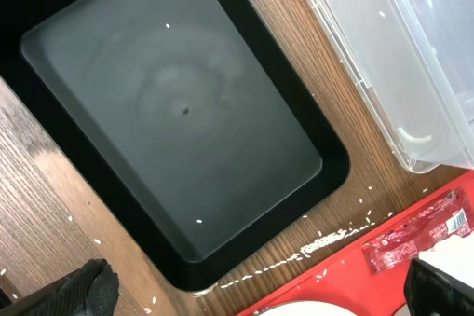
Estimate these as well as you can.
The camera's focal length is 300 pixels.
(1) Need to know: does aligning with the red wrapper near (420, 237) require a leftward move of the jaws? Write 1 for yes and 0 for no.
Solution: 0
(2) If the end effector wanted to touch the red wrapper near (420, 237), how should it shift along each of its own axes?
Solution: Right: 16.5 cm, down: 12.9 cm, forward: 17.8 cm
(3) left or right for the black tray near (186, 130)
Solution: Left
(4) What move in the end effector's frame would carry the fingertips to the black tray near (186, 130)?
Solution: Left: 6.9 cm, down: 2.0 cm, forward: 19.7 cm
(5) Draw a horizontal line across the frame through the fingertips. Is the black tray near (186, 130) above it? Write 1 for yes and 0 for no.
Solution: 1
